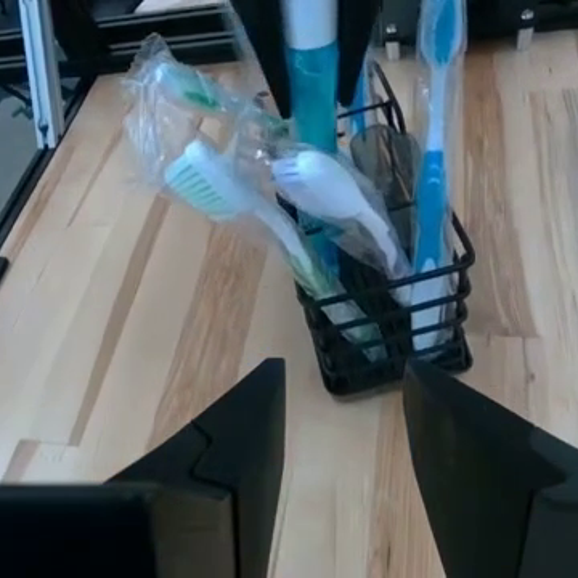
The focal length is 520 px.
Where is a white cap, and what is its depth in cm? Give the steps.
Position in the image: (321, 24)
Opposite edges: (284, 24), (336, 24)
Span in the image = 336 - 284 = 52 px
Actual span ≈ 1.8 cm
Distance from the camera = focal length * actual span / span in the image = 520 * 1.8 / 52 = 18.0 cm
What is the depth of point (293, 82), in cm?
19.2
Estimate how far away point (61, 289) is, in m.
0.386
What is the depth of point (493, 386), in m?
0.281
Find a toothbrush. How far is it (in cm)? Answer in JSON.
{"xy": [432, 187], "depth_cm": 21.6}
